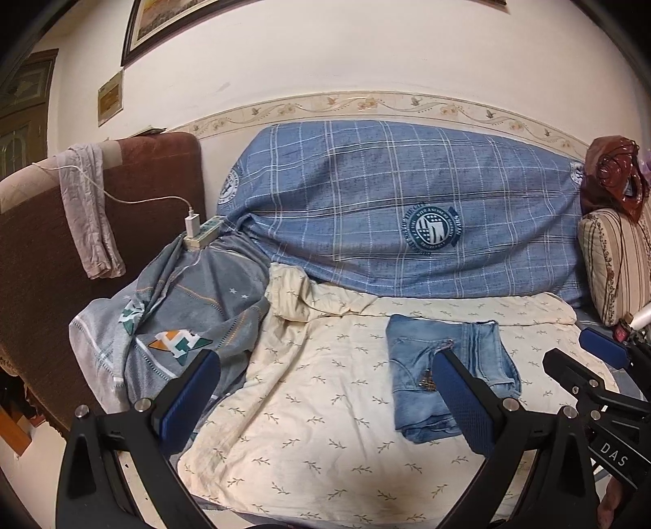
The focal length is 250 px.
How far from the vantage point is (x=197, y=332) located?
0.364 m

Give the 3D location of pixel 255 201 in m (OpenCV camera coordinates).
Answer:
(-0.176, -0.201, 0.602)

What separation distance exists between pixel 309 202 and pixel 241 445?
56.3 centimetres

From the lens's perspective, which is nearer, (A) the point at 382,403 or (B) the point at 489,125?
(A) the point at 382,403

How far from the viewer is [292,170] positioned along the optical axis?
23.64 inches

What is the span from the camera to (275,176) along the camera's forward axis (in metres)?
0.602

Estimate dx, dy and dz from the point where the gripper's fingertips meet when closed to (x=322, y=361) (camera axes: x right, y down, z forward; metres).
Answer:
(-0.003, 0.111, 0.299)

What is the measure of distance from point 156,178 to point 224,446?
0.843 meters

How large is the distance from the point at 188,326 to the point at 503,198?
31.16 inches

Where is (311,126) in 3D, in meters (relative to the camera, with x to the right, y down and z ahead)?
(-0.038, -0.445, 0.626)

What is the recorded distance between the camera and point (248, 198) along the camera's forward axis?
0.604 meters

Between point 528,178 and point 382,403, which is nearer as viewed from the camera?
point 382,403

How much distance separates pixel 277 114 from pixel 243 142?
0.594 ft

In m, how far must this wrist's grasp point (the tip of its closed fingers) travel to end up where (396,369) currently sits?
0.262

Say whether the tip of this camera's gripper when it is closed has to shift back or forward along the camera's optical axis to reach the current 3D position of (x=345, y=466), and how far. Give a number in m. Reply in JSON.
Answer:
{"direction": "forward", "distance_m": 0.132}

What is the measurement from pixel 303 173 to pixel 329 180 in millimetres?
70

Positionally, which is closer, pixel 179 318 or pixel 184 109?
pixel 179 318

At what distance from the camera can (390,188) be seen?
583 millimetres

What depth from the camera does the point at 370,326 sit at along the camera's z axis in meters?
0.516

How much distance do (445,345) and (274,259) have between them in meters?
0.441

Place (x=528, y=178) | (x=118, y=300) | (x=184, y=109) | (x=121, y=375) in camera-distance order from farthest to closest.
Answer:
(x=184, y=109) → (x=528, y=178) → (x=118, y=300) → (x=121, y=375)

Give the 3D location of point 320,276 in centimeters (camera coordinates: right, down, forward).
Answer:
(-0.9, -0.9, 60.8)

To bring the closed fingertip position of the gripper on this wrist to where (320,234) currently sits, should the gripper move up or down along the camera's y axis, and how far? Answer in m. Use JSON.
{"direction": "up", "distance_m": 0.146}

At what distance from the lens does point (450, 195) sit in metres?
0.557

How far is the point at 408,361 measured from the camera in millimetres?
347

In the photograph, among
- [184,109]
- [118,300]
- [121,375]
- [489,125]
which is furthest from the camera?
[184,109]

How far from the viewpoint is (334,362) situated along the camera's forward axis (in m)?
0.427
